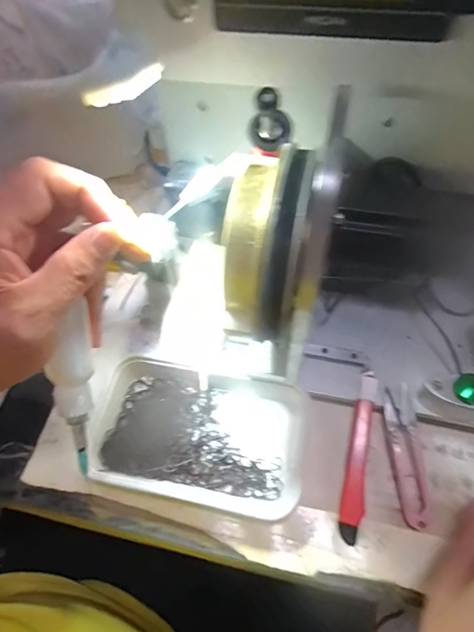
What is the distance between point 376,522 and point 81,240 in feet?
0.93

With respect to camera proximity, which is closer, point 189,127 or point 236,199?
point 236,199

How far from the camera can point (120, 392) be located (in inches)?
13.70

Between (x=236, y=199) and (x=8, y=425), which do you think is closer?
(x=236, y=199)

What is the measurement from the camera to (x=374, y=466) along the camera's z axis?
313 mm

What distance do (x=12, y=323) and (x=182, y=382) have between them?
184 mm

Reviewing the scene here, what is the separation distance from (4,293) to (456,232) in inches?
14.33

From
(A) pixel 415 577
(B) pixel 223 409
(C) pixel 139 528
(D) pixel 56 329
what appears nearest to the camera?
(D) pixel 56 329

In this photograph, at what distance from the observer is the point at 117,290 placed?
428 mm

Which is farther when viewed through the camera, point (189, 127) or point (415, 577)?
point (189, 127)

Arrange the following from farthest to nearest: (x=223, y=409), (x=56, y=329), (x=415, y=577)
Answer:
(x=223, y=409), (x=415, y=577), (x=56, y=329)

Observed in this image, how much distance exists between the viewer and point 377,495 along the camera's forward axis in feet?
1.00

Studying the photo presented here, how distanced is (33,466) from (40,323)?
0.629ft

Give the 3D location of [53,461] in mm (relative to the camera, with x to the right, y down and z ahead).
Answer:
(-154, 122, 326)

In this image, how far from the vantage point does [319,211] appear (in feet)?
0.62

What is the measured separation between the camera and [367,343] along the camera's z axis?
0.36m

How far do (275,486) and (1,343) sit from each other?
8.67 inches

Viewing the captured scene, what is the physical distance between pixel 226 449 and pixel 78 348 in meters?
0.16

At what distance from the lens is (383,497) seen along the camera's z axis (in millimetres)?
303

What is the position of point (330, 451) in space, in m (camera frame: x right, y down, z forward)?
(0.076, 0.110, 0.317)

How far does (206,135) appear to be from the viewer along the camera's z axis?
15.33 inches

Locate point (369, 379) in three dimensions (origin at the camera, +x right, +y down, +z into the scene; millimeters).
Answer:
(110, 53, 322)

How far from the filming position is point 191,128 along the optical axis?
1.232 ft
